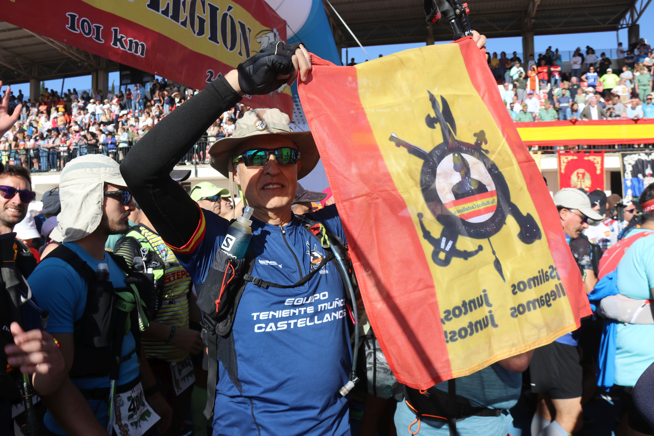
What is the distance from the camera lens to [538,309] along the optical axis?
178 centimetres

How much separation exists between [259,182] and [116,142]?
16.6 m

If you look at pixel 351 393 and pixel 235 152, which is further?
pixel 351 393

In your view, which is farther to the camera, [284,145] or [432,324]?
[284,145]

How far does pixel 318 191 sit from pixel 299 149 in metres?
3.39

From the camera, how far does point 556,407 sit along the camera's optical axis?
132 inches

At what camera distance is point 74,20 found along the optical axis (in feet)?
9.23

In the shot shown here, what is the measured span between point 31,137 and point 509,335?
23391mm

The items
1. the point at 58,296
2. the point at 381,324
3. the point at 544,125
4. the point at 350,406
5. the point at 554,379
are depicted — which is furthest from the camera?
the point at 544,125

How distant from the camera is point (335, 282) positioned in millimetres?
1829

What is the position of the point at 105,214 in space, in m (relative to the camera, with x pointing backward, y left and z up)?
(-2.29, 1.08, 0.02)

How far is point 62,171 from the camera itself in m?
2.26

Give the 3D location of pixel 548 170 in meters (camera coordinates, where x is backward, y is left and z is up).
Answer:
(-15.07, -7.14, 1.53)

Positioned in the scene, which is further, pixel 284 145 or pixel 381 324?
pixel 284 145

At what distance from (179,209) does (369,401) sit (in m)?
2.20

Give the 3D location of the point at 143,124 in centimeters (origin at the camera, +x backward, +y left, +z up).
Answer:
(-1689, 662, 337)

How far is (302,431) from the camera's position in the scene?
5.38ft

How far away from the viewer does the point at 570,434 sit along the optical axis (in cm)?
326

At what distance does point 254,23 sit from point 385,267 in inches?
161

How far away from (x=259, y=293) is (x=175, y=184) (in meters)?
0.49

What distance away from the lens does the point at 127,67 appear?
23.5m

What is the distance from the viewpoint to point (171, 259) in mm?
3066

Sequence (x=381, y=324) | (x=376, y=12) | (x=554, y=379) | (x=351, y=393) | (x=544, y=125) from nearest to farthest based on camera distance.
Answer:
(x=381, y=324)
(x=351, y=393)
(x=554, y=379)
(x=544, y=125)
(x=376, y=12)
